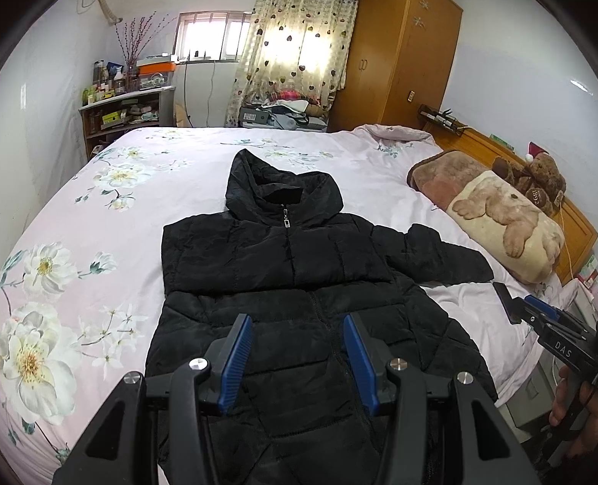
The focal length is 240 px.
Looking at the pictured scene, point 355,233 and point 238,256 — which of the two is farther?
point 355,233

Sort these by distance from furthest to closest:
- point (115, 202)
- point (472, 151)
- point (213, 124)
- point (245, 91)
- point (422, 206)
point (213, 124), point (245, 91), point (472, 151), point (422, 206), point (115, 202)

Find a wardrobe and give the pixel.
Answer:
(399, 65)

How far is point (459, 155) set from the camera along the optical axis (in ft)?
2.865

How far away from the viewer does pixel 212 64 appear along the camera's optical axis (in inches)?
56.04

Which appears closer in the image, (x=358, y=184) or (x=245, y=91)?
(x=358, y=184)

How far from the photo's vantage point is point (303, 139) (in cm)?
112.0

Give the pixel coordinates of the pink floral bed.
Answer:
(71, 232)

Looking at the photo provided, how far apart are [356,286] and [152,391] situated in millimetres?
360

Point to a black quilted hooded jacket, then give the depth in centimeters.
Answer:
(300, 286), 36.6 centimeters

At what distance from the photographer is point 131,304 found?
29.1 cm

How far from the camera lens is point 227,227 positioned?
41.4 centimetres

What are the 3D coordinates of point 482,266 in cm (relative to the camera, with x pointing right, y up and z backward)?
(54.1, -6.0, -53.3)

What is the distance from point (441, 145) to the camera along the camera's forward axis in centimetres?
128.4

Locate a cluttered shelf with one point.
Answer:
(125, 110)

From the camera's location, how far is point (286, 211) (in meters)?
0.514

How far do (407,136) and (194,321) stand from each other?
139.5cm

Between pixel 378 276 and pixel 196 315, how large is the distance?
0.313 meters

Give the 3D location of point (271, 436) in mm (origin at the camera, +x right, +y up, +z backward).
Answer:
(-28, -203, -183)

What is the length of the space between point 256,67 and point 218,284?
74.28 inches

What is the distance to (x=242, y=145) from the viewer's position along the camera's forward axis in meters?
0.886
